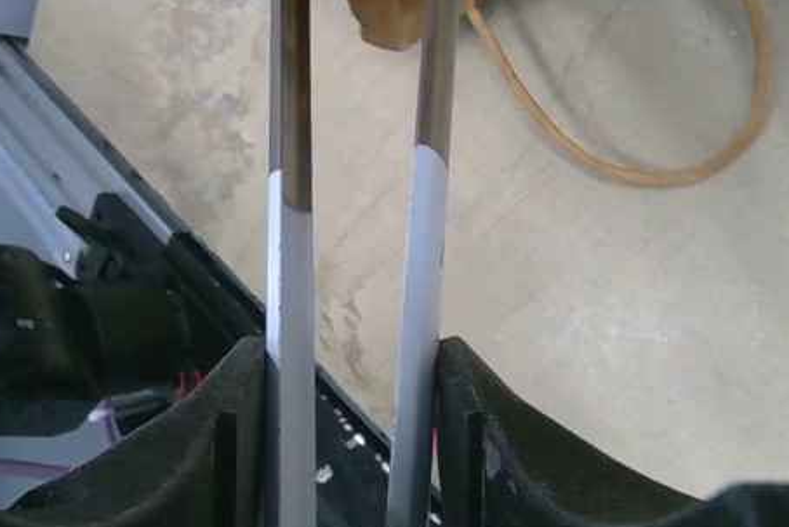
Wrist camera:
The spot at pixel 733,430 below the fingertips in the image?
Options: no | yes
yes
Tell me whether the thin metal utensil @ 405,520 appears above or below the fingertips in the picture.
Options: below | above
below
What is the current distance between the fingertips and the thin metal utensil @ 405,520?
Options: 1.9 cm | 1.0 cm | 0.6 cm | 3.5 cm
3.5 cm
